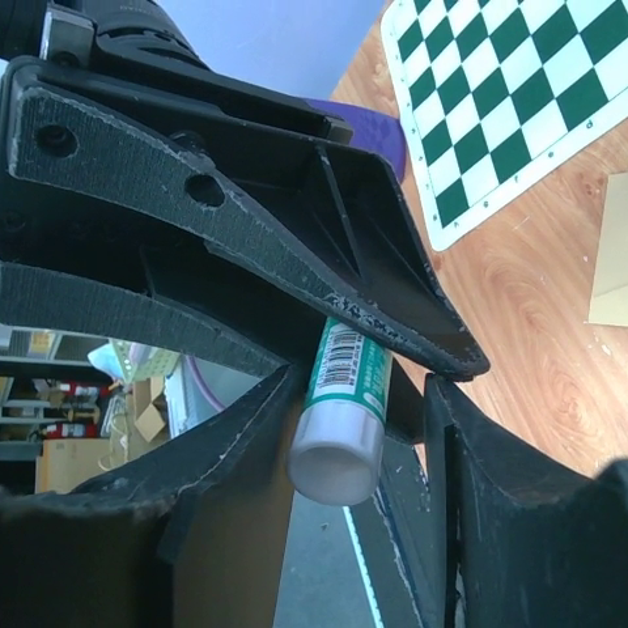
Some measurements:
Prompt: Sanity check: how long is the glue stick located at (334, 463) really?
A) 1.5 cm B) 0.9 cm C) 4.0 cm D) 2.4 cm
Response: C

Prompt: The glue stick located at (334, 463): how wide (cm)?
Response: 1.8 cm

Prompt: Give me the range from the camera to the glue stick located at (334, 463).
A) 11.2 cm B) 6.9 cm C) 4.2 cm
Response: A

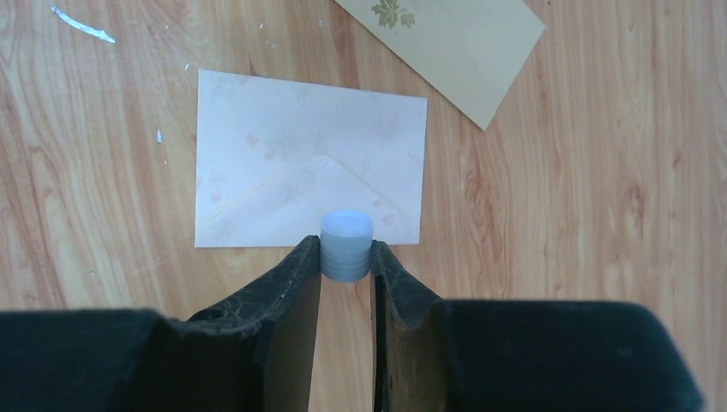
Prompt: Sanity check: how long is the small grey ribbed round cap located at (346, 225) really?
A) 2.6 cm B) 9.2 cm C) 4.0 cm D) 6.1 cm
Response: A

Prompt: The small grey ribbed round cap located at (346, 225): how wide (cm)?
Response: 1.8 cm

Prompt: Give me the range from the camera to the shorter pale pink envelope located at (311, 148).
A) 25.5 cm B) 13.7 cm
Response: A

